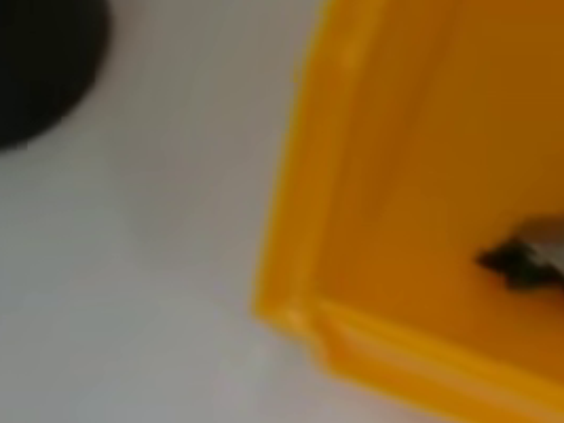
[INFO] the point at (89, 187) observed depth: 34.7 cm
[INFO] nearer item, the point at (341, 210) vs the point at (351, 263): the point at (341, 210)
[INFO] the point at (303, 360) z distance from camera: 32.9 cm
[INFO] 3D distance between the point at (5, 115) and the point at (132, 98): 3.8 cm
